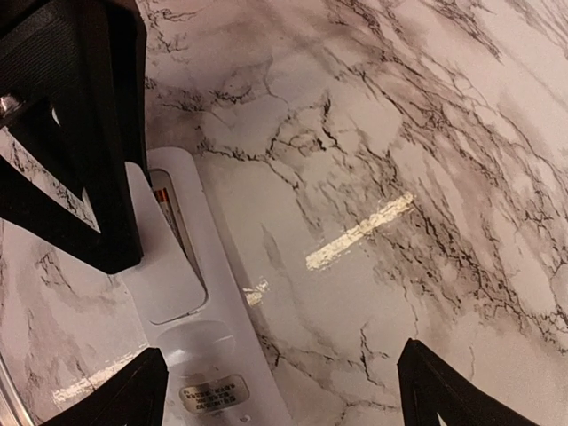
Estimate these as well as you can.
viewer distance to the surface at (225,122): 14.6 cm
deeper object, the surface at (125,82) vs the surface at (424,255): The surface at (424,255)
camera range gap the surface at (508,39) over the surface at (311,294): 2.8 cm
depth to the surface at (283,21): 15.9 cm
